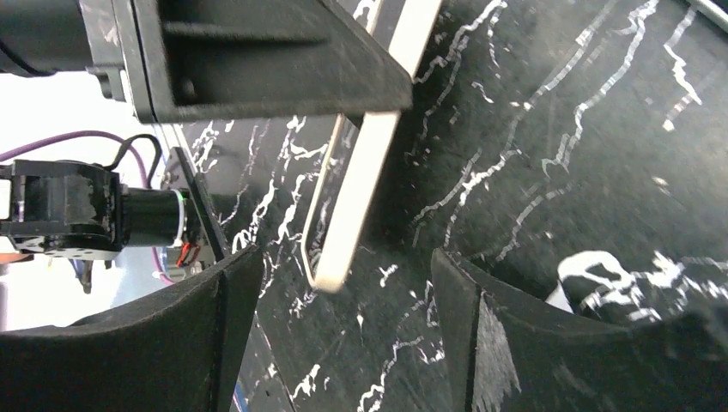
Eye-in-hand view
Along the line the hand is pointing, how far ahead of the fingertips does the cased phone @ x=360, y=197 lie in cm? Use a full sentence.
To be level with the cased phone @ x=360, y=197, the gripper must still advance 0.9 centimetres.
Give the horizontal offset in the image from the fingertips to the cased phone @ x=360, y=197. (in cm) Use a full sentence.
The lateral move that lines the hand up with the cased phone @ x=360, y=197 is 0.7 centimetres to the right.
